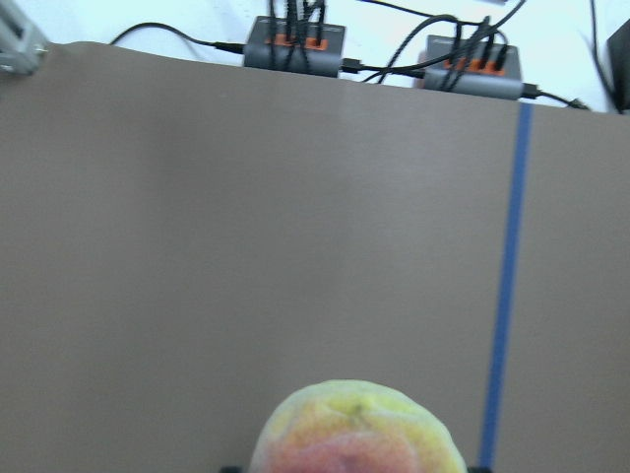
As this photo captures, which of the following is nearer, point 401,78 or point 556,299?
point 556,299

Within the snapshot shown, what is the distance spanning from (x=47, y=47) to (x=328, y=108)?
0.235 meters

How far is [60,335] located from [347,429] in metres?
0.233

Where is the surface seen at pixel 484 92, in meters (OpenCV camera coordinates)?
(0.168, -0.141, 0.450)

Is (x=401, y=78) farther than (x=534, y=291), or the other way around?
(x=401, y=78)

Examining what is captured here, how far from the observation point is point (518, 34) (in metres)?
0.493

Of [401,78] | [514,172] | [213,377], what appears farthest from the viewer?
[401,78]

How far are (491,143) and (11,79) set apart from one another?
1.235ft

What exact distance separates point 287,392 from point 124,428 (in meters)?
0.108

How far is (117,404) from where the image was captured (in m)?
0.298

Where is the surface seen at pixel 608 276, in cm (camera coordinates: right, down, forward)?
(21.1, 3.0, 32.6)

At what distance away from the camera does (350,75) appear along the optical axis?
0.475 metres

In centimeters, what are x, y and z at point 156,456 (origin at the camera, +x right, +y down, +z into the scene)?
(-10.3, 14.3, 29.2)

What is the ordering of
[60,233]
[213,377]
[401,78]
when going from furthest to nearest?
[401,78], [60,233], [213,377]

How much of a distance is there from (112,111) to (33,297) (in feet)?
0.487

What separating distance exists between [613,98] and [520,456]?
403 millimetres

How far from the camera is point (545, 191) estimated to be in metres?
0.341

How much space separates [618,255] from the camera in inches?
12.96

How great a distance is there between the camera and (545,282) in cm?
32.6

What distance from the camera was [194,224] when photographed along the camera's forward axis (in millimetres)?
327

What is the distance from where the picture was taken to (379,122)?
347mm

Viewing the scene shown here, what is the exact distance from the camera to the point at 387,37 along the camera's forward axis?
494mm

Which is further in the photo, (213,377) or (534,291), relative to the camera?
(534,291)
